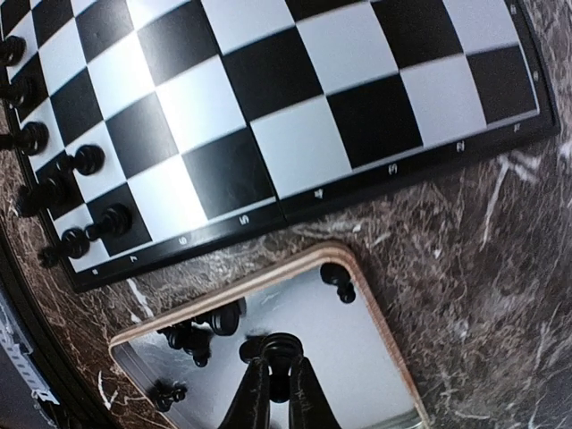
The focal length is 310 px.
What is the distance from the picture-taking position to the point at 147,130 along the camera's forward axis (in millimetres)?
124

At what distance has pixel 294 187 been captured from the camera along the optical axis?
12.3 cm

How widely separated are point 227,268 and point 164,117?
0.081 metres

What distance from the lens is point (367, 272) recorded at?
14.7 centimetres

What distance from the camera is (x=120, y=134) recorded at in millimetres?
126

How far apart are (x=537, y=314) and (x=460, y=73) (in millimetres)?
158

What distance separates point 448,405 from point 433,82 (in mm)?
209

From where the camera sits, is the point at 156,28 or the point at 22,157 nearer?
the point at 156,28

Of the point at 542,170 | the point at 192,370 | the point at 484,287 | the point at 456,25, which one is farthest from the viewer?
the point at 192,370

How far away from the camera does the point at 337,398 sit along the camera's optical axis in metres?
0.173

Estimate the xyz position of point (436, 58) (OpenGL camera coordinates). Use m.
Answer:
(0.064, 0.063, -0.100)

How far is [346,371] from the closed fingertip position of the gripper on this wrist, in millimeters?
92

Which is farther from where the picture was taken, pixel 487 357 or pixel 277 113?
pixel 487 357

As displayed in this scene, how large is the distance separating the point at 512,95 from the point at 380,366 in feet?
0.529

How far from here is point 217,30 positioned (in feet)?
0.355

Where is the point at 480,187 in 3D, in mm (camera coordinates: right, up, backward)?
(99, 14, -127)

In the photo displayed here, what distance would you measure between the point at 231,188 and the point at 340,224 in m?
0.053

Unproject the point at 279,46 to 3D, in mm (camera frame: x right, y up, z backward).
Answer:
(1, 66, -108)

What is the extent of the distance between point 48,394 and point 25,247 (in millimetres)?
195

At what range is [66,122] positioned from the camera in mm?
127

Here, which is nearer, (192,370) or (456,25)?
(456,25)

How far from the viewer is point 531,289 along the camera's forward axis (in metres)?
0.137

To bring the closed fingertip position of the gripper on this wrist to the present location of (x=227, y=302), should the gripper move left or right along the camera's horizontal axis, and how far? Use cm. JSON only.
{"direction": "left", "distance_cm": 2.6}

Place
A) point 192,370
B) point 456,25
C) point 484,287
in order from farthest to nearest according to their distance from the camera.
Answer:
1. point 192,370
2. point 484,287
3. point 456,25

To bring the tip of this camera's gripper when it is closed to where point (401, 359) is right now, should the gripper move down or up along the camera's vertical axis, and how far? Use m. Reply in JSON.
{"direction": "down", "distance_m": 0.029}

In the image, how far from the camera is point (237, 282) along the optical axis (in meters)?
0.152

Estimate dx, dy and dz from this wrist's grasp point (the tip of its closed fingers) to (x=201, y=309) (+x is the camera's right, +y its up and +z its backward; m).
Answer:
(-0.039, 0.004, -0.054)
